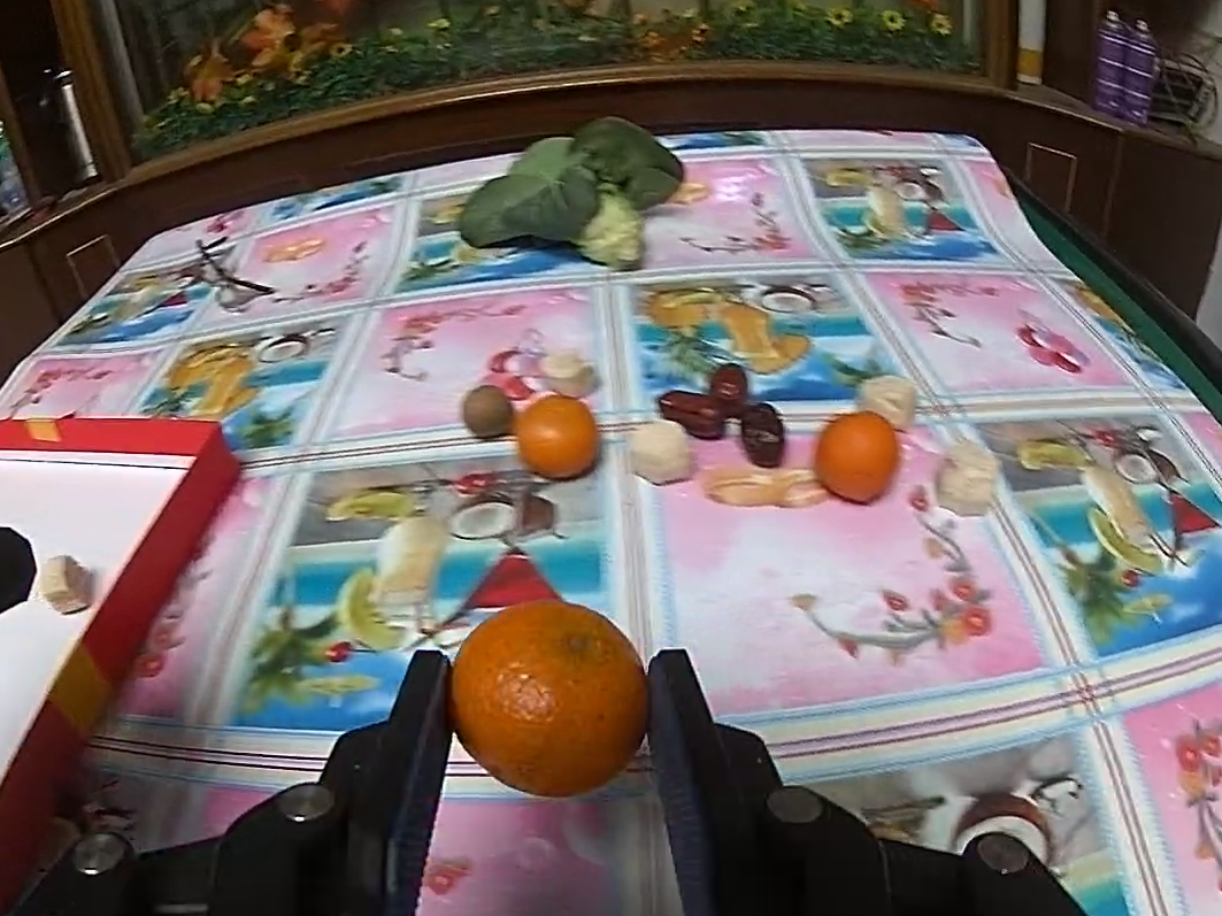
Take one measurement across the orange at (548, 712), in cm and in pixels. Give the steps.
True size ≈ 3.3 cm
Edge pixels: (548, 600), (548, 795)
Size in pixels = 795 - 600 = 195 px
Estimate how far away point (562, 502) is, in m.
0.26
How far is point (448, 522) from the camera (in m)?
0.26
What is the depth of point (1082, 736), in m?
0.15
